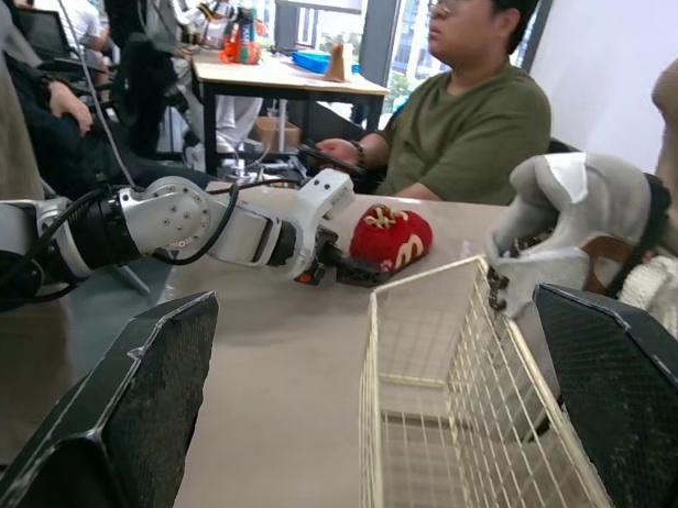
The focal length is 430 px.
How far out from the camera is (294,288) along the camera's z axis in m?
0.458

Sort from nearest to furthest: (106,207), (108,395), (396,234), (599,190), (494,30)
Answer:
1. (108,395)
2. (599,190)
3. (106,207)
4. (396,234)
5. (494,30)

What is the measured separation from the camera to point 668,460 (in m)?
0.060

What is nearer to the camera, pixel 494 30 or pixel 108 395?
pixel 108 395

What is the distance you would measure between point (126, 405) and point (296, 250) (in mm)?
358

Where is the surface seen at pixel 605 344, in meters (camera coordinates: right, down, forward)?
(0.047, 0.016, 0.075)

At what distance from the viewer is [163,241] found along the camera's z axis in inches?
13.77

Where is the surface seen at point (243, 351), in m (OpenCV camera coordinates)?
(-0.081, 0.083, 0.366)

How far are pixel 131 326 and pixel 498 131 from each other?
2.980 ft

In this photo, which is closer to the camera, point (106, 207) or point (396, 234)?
point (106, 207)

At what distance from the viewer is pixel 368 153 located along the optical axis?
3.409ft

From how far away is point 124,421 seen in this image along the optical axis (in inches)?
2.39

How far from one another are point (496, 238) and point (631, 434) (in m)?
0.184

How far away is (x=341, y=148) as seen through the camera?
39.68 inches

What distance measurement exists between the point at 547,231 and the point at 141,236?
28.8 cm

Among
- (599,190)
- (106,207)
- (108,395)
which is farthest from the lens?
(106,207)

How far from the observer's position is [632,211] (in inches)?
7.92

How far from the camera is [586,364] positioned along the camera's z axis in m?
0.082

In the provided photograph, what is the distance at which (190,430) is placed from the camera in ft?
0.278

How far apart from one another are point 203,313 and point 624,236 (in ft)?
0.648

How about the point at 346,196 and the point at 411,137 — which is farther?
the point at 411,137

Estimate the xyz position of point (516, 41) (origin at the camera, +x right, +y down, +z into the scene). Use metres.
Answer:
(0.369, -0.443, 0.887)

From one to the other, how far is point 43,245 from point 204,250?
115 mm
